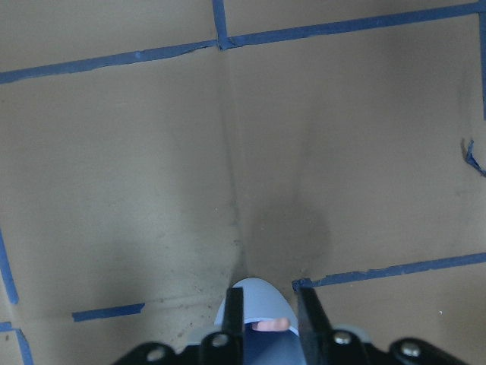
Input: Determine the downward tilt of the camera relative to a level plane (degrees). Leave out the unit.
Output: 83
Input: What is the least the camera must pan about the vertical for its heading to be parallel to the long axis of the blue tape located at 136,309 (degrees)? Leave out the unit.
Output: 82
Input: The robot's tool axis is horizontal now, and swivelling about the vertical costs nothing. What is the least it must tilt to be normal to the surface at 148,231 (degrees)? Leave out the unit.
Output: 90
